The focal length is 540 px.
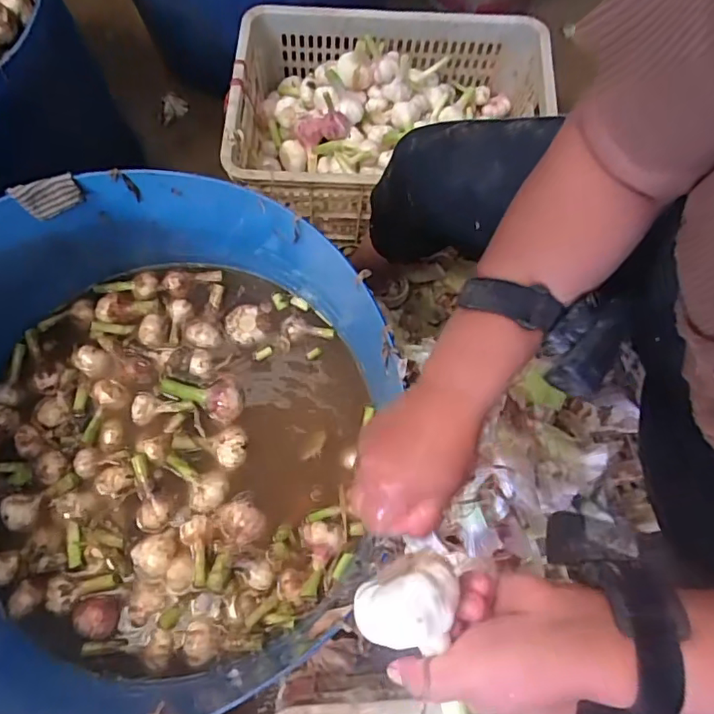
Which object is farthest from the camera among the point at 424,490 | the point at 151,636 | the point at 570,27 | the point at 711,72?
the point at 570,27

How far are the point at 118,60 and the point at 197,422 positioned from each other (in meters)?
1.150

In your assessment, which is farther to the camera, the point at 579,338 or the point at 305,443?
the point at 305,443

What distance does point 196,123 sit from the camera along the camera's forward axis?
1215 millimetres

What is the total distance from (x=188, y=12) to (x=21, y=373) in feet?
2.526

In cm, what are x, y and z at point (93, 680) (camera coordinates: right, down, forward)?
(-31.7, 38.8, 63.9)

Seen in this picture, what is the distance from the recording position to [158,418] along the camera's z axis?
77.9 cm

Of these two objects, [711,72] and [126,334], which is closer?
[711,72]

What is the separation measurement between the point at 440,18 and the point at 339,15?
0.179 m

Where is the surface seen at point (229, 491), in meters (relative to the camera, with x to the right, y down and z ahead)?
(-0.178, 0.186, 0.742)

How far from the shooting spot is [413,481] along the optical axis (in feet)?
1.173

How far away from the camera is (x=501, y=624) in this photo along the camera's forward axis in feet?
1.041

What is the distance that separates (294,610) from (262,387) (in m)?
0.300

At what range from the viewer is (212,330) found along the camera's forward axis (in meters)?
0.817

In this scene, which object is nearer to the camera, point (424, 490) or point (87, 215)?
point (424, 490)

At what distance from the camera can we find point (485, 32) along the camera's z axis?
0.958 meters

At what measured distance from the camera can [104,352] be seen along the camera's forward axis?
0.794 m

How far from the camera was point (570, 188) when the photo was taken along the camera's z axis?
1.223 feet

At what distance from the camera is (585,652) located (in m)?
0.300

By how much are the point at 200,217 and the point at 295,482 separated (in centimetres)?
39.6

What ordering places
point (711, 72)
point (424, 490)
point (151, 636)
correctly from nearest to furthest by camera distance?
1. point (711, 72)
2. point (424, 490)
3. point (151, 636)

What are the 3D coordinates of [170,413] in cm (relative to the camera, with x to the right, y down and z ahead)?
(-27.8, 8.3, 78.1)

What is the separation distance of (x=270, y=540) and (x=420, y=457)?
0.439 meters
